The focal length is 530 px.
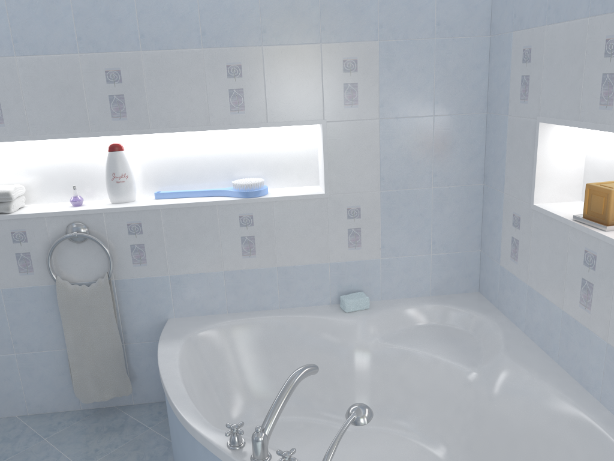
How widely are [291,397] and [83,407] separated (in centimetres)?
105

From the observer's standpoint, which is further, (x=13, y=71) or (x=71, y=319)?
(x=71, y=319)

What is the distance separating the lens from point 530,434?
1867mm

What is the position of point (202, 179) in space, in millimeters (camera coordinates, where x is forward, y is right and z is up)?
(2585, -506, 246)

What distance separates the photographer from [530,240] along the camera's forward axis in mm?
2139

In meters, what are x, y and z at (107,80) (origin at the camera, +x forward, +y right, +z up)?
(2.24, -0.84, 0.63)

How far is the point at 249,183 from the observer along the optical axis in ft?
8.02

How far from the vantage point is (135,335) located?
2560 mm

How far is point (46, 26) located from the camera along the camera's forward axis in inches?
85.2

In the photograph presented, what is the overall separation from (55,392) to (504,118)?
2455 mm

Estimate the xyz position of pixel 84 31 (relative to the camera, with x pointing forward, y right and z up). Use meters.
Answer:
(2.18, -0.91, 0.82)

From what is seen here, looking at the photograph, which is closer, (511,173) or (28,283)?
(511,173)

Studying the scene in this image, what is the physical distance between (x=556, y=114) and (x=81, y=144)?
6.66ft

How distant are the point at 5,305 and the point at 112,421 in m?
0.73

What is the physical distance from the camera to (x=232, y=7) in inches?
87.3

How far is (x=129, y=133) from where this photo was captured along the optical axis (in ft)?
7.56

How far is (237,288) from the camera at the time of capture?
2.55m

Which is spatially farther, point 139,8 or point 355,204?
point 355,204

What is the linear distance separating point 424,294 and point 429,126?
2.72ft

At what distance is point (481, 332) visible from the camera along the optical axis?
7.87ft

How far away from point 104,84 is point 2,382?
1.51 metres
